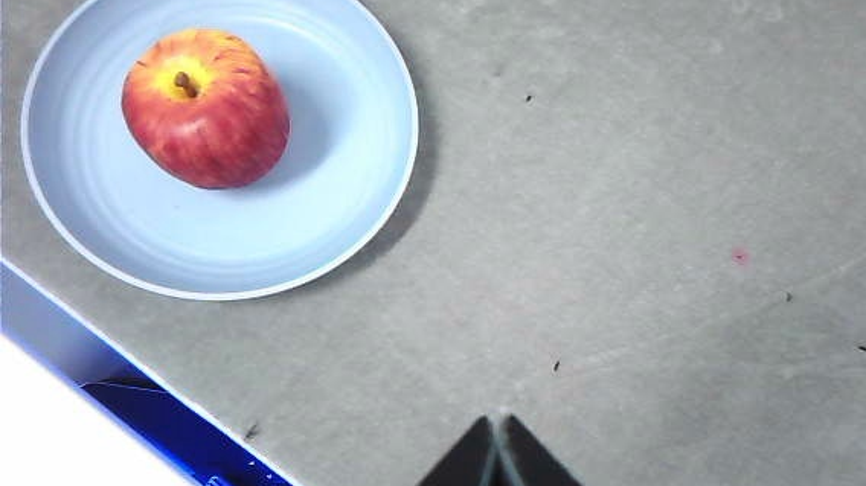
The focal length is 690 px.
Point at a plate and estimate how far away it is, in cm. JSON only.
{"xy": [330, 166], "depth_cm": 38.8}
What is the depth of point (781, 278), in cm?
41.3
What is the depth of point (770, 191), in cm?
42.6
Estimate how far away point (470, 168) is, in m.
0.402
